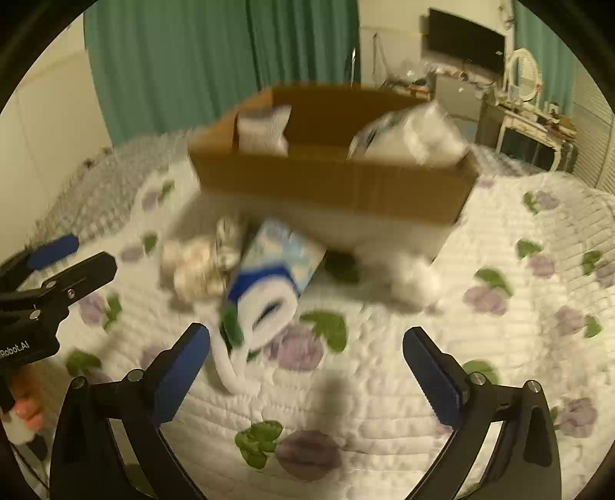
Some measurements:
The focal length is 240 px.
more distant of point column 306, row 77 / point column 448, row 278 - point column 306, row 77
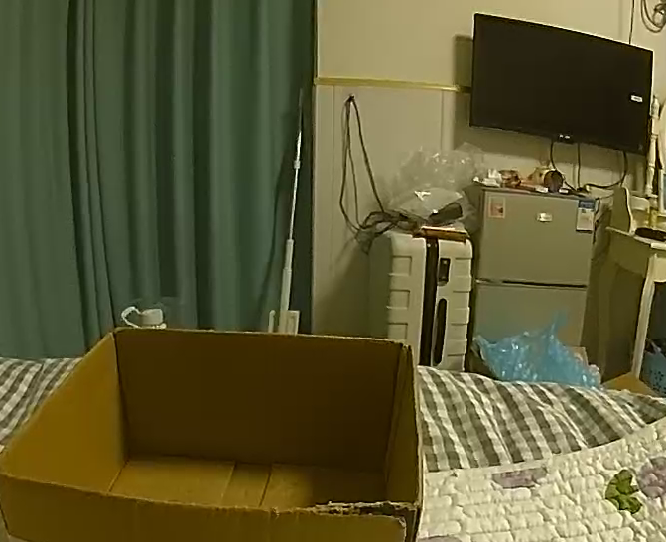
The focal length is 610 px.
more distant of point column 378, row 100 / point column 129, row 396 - point column 378, row 100
